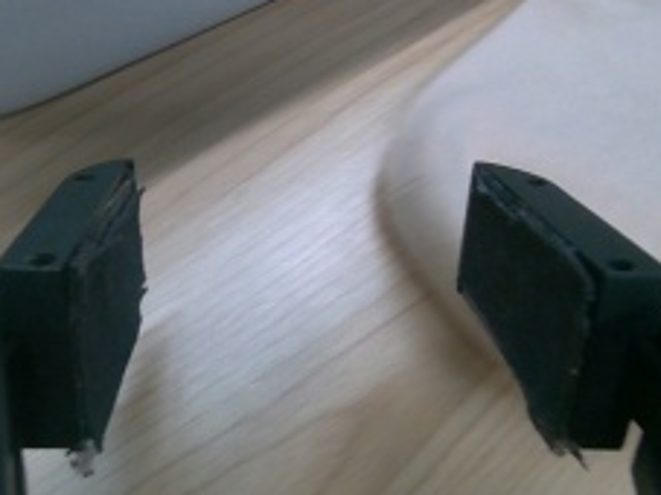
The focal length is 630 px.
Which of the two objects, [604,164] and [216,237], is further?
[604,164]

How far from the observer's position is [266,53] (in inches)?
6.54

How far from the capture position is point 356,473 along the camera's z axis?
0.408 ft

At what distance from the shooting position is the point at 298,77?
165 millimetres

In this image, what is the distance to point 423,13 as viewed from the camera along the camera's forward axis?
0.182 meters

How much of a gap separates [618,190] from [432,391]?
0.069 m

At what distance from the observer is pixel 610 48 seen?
0.177 metres

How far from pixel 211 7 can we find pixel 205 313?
0.078 meters

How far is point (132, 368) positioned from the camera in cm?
12.5

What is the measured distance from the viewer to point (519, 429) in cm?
13.4

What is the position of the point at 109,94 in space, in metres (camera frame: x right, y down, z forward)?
(-0.055, -0.038, 0.152)

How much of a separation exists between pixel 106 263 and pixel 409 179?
0.275ft

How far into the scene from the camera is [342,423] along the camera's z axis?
0.128 meters

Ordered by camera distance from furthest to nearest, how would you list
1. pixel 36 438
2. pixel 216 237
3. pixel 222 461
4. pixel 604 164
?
1. pixel 604 164
2. pixel 216 237
3. pixel 222 461
4. pixel 36 438

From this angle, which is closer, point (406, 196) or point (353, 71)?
point (406, 196)

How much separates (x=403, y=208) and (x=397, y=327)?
0.028 metres

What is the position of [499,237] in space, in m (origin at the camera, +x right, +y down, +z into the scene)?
(0.026, -0.002, 0.100)

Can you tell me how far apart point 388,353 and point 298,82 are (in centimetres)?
7.4

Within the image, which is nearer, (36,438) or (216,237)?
(36,438)

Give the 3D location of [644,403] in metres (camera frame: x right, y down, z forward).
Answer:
(0.038, 0.019, 0.083)

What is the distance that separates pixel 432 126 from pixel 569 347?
0.082m

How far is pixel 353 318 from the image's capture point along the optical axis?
0.138 m

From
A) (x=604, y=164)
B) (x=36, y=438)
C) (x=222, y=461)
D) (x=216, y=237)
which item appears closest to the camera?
(x=36, y=438)
